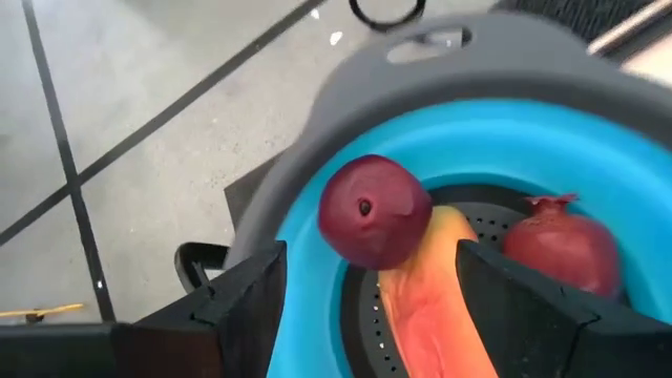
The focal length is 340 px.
Compute the depth of the dark red ball in camera coordinates. (in millimeters)
123
I'm wondering whether the dark red ball is less wide than 60 millimetres.
Yes.
